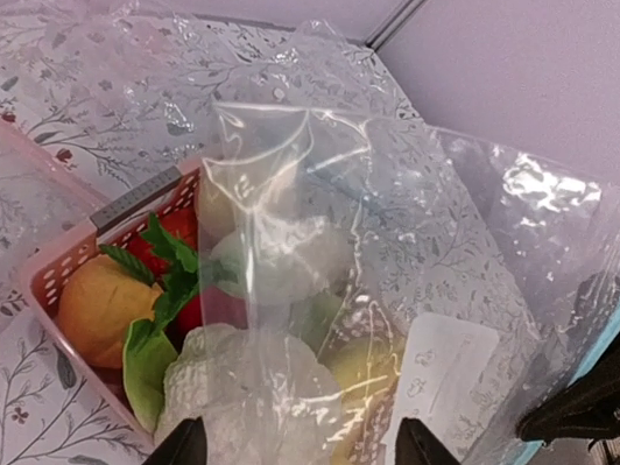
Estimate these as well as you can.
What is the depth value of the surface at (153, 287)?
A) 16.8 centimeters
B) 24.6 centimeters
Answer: B
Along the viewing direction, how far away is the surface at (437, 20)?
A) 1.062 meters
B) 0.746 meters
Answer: B
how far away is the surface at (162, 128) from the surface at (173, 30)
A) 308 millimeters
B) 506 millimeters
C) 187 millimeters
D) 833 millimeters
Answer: C
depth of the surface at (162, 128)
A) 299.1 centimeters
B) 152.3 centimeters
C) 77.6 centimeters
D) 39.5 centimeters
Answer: D
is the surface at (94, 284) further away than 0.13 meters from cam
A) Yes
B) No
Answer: A
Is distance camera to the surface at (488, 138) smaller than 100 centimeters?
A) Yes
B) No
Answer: A
